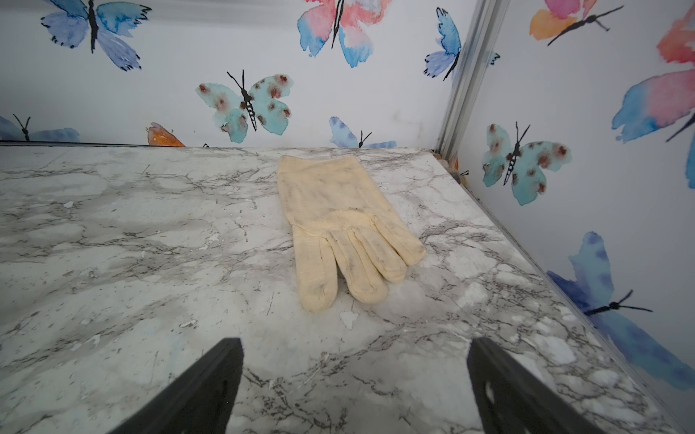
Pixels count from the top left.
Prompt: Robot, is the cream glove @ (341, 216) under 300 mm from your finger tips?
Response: yes

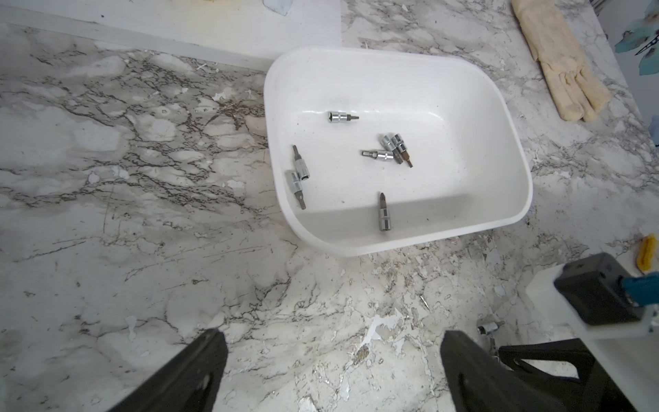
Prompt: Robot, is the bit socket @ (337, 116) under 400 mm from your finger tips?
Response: yes

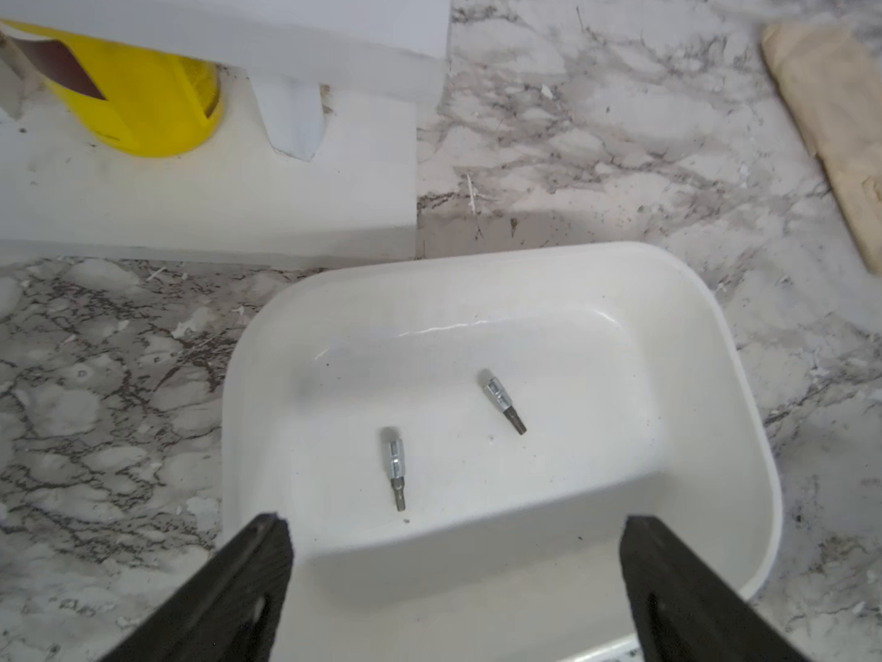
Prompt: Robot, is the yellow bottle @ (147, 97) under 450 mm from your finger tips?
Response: yes

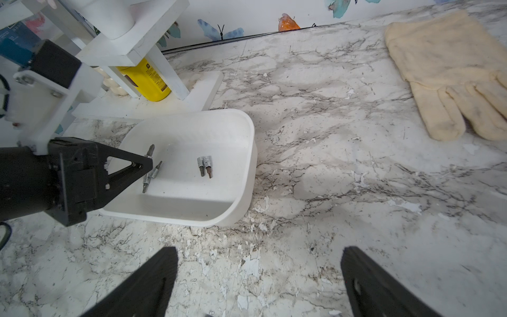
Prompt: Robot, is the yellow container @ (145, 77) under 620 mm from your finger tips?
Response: yes

